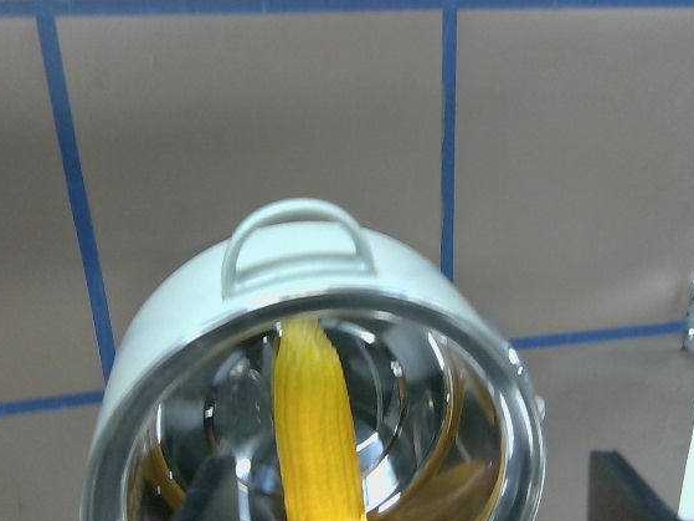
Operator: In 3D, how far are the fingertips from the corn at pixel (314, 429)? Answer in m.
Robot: That's about 0.173m.
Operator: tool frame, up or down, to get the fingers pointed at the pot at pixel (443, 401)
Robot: The gripper should go down.
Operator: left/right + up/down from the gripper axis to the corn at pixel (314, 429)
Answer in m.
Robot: You'd move 0.040m left and 0.055m down.
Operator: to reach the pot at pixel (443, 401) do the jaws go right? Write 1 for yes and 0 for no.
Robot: 1
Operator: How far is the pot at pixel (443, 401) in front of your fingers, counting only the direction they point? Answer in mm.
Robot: Roughly 203mm.
